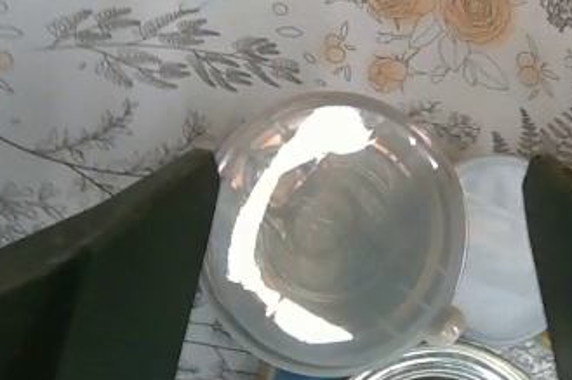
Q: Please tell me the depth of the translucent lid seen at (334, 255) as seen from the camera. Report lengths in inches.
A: 6.2 in from the camera.
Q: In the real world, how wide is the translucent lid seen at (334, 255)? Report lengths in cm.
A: It measures about 6.0 cm.
